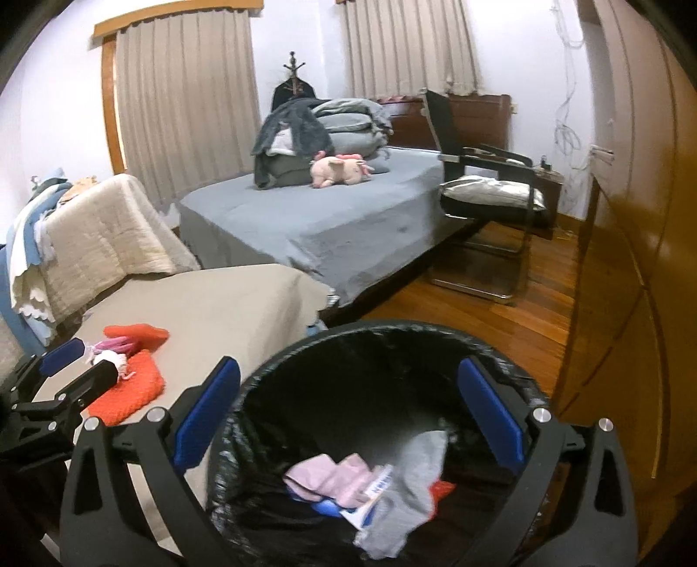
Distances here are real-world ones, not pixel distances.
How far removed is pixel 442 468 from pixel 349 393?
162 millimetres

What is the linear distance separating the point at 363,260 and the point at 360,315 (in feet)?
0.90

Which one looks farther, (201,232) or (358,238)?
(201,232)

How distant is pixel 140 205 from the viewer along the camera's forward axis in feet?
1.68

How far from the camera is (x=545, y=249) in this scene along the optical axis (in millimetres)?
1477

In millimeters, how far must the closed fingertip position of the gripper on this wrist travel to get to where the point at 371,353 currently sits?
213

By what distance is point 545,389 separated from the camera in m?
0.71

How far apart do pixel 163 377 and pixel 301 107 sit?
5.106 ft

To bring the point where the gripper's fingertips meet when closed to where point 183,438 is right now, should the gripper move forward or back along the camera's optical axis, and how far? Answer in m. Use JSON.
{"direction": "back", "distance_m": 0.069}

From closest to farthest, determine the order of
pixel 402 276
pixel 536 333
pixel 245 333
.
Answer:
pixel 245 333
pixel 536 333
pixel 402 276

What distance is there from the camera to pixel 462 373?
0.10 meters

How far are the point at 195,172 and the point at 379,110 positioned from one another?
1.88m

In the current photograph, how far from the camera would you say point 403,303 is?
3.896 ft

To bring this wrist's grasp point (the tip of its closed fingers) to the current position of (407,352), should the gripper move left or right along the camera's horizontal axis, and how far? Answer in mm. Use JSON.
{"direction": "right", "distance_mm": 71}

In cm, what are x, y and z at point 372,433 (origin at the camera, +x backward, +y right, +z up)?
(-33.5, 3.2, -20.7)

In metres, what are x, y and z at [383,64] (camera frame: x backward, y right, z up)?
(-2.002, 0.341, 2.239)

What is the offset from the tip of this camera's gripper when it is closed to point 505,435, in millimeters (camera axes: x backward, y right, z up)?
(63, 50, -12)

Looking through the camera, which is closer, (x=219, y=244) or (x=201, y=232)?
(x=219, y=244)

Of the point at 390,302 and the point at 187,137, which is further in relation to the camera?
the point at 187,137

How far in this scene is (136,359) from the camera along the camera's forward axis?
1.007 ft

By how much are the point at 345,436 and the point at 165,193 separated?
2.64 meters

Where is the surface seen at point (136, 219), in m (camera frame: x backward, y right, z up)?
(-0.495, -0.535, 0.168)

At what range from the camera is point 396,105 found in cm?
220.2

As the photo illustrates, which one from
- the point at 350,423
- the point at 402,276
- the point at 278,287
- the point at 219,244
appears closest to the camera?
the point at 350,423

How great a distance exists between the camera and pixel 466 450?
0.895 feet

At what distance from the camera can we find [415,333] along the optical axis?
0.32 meters

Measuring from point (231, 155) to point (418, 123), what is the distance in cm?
188.8
